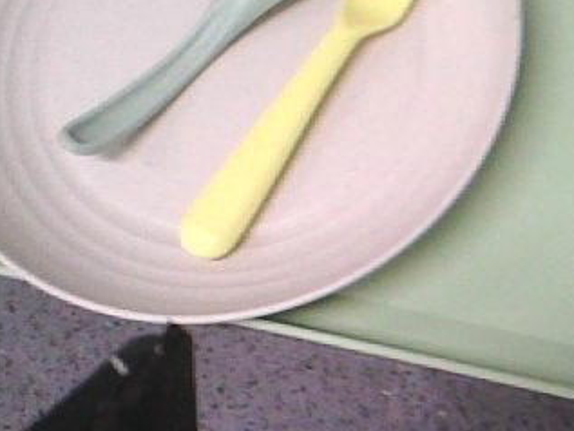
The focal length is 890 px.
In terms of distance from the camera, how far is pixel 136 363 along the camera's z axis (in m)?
0.107

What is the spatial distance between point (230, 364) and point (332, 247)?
54mm

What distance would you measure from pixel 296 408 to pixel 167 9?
16.9cm

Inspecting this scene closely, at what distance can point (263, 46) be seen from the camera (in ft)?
1.167

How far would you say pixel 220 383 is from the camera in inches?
12.73

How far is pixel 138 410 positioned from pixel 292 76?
26.1 centimetres

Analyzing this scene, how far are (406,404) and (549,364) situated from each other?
51mm

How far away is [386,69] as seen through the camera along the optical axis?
34.2cm

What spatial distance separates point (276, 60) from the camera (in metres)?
0.353

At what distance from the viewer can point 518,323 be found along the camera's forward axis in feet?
1.005

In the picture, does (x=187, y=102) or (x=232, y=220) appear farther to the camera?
(x=187, y=102)

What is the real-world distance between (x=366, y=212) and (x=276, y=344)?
0.186ft

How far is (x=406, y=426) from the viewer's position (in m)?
0.306

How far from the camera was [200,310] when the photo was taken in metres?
0.305

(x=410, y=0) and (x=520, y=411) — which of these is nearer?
(x=520, y=411)

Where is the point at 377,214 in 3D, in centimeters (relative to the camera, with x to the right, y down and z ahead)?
(3.2, 0.0, 32.0)

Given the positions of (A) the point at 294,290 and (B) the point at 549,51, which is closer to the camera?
(A) the point at 294,290

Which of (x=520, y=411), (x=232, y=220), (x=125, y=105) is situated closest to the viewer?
(x=520, y=411)

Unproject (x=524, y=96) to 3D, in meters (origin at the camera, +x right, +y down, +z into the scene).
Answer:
(0.091, -0.045, 0.332)

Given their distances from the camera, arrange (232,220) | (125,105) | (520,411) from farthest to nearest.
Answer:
(125,105) → (232,220) → (520,411)

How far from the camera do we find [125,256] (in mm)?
331

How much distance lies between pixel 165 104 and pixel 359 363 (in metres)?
0.125

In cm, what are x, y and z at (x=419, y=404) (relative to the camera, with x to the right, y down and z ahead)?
(4.5, 6.4, 30.7)
